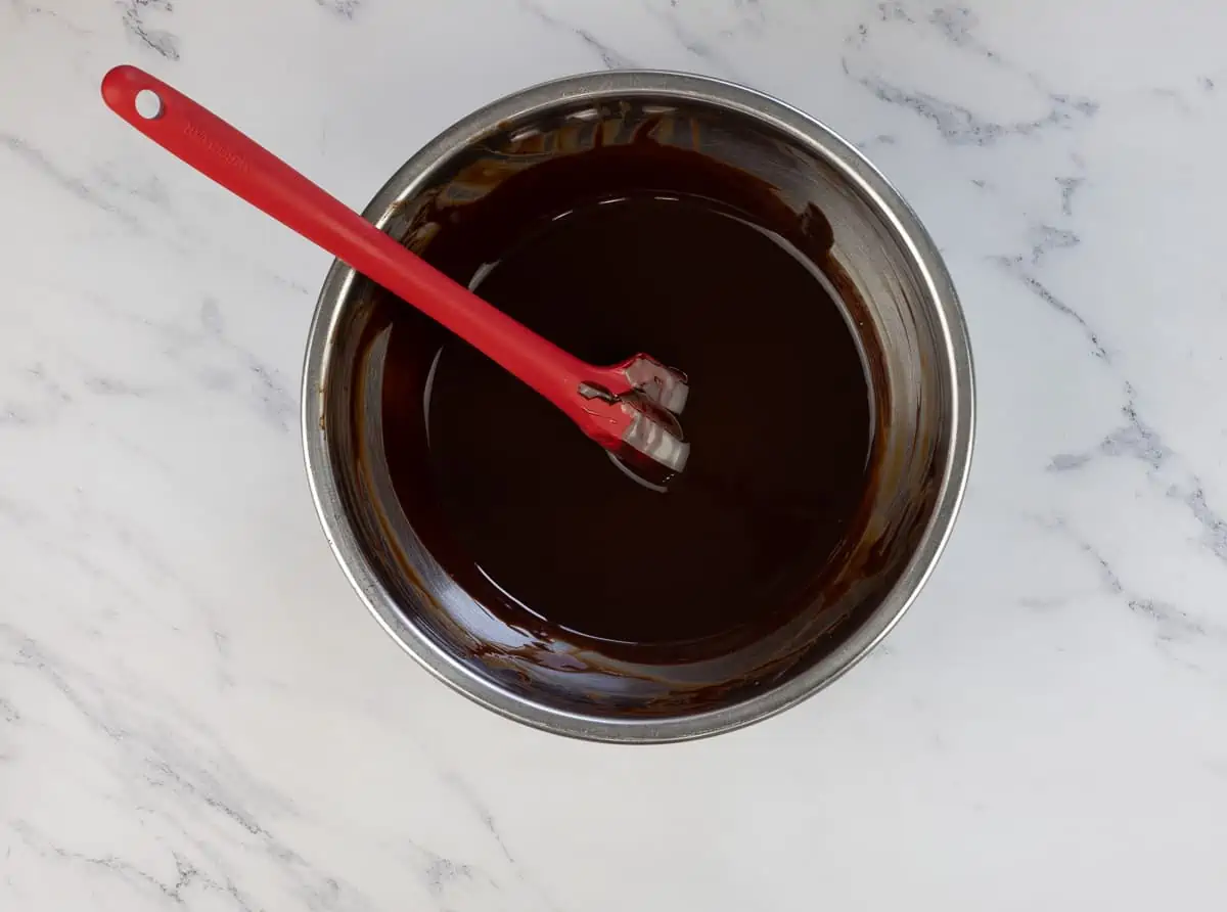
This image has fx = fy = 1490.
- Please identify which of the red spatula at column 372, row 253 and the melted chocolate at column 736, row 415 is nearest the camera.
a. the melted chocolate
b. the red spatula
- b
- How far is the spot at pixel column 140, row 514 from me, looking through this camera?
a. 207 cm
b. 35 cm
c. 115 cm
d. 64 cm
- d
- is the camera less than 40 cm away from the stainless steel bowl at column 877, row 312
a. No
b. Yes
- a
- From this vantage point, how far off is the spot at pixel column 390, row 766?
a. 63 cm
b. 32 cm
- a
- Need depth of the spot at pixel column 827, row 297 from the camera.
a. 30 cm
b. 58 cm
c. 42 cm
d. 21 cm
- b
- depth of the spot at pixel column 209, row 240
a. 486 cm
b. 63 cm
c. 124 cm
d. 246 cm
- b
